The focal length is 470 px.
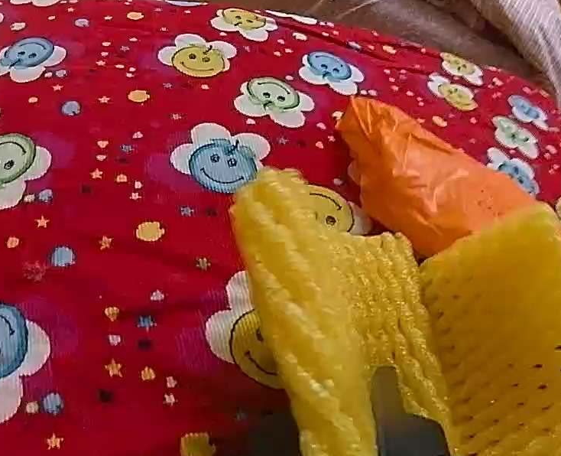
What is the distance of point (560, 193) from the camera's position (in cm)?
24.4

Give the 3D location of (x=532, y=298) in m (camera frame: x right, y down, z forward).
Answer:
(0.064, 0.017, 0.106)

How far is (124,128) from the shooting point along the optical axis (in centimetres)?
17.9

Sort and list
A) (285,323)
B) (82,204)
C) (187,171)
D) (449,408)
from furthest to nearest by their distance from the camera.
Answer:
(187,171), (82,204), (449,408), (285,323)

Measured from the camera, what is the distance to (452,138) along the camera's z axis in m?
0.242

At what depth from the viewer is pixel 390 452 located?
81mm

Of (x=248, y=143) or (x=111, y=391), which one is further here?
(x=248, y=143)

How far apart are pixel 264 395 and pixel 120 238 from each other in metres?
0.068

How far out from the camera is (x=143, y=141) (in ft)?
0.581

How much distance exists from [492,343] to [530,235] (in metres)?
0.031

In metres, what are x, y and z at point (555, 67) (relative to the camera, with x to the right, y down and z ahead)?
(0.442, -0.276, 0.650)

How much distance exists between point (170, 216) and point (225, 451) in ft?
0.260

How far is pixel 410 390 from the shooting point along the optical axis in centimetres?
11.0

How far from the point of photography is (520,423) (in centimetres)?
9.7

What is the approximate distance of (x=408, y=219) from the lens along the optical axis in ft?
0.515

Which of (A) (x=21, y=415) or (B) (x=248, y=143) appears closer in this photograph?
(A) (x=21, y=415)

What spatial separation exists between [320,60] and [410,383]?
196mm

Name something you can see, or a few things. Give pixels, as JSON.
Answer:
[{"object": "yellow foam fruit net", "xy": [351, 304]}]
